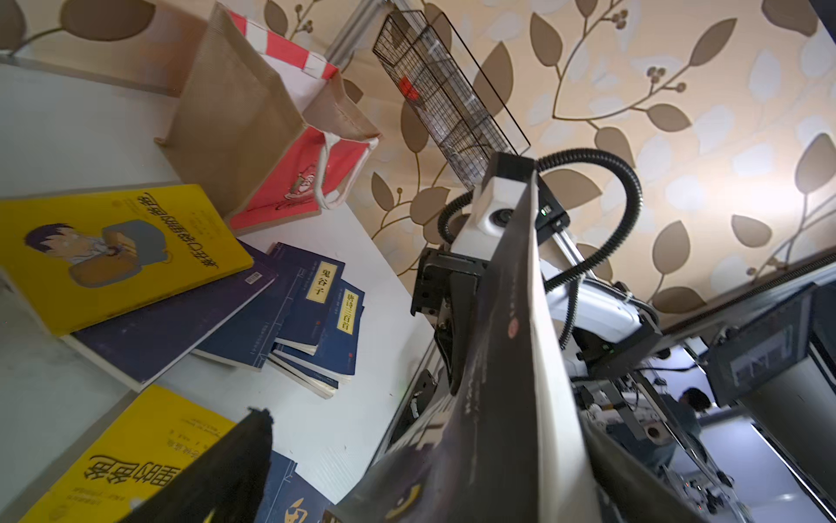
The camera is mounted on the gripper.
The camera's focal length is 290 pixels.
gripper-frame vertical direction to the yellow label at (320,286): Down
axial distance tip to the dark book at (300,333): 279 millimetres
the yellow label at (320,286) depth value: 512 millimetres
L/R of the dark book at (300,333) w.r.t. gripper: Left
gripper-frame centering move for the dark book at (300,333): Left by 173 millimetres, down by 198 millimetres
